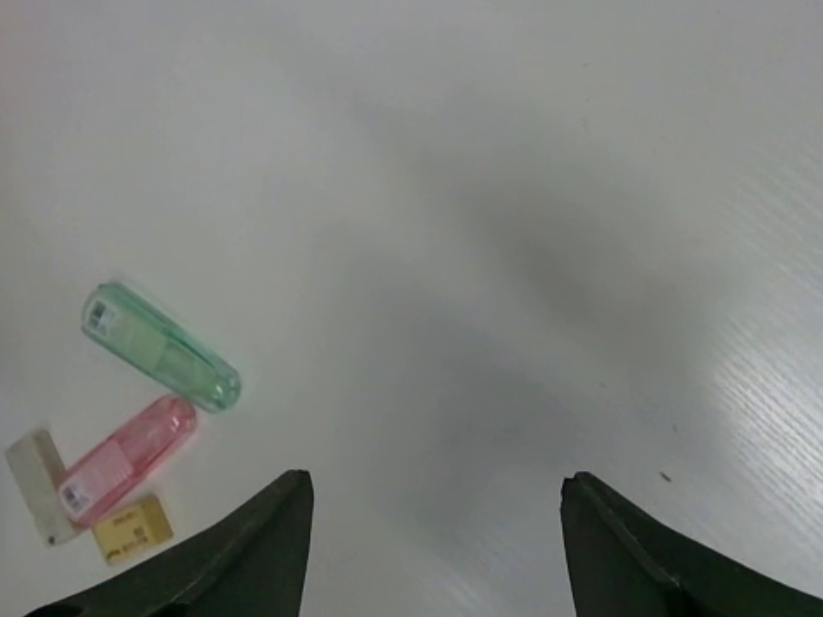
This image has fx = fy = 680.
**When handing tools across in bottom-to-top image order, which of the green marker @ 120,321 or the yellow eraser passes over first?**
the yellow eraser

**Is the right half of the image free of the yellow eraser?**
yes

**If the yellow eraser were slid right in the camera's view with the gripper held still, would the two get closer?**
yes

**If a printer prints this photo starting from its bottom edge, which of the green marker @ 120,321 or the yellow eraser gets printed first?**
the yellow eraser

